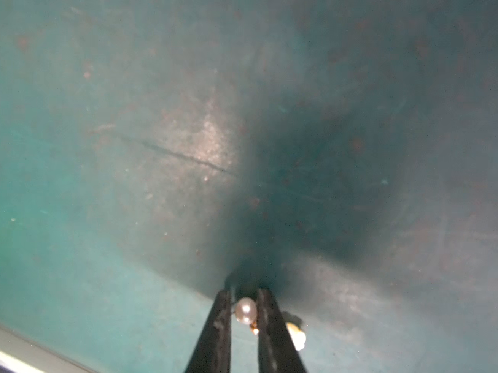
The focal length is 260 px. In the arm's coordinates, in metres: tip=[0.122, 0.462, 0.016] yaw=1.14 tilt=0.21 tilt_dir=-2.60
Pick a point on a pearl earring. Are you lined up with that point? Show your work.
Pearl earring: at (245, 310)
Going straight down, the gripper lands at: (237, 308)
Error right in the picture ~ 0.003 m
Error up in the picture ~ 0.001 m
Picture right, in the arm's axes = (cos(yaw), sin(yaw)) = (cos(1.14), sin(1.14)) = (0.418, 0.909)
Picture up, in the arm's axes = (-sin(yaw), cos(yaw)) = (-0.909, 0.418)
Move = error right * picture right + error up * picture up = 0.003 * (0.418, 0.909) + 0.001 * (-0.909, 0.418) = (0.000, 0.003) m
Goal = tip + move = (0.122, 0.462) + (0.000, 0.003) = (0.122, 0.465) m
Length of the move = sqrt(0.000**2 + 0.003**2) = 0.003 m
Lined up (within 0.02 m)? 0.003 < 0.02, so yes
